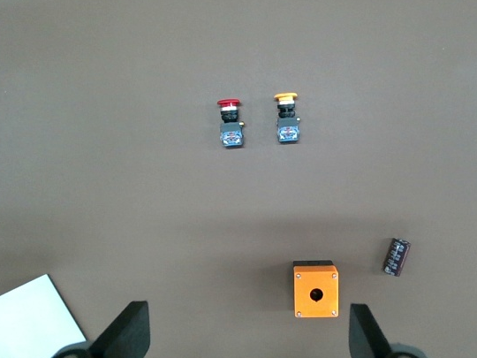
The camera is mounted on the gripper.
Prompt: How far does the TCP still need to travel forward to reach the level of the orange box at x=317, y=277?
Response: 37.8cm

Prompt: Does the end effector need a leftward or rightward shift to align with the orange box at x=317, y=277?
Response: Right

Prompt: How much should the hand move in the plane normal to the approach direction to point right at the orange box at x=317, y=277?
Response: 8.3cm to the right, 13.0cm down

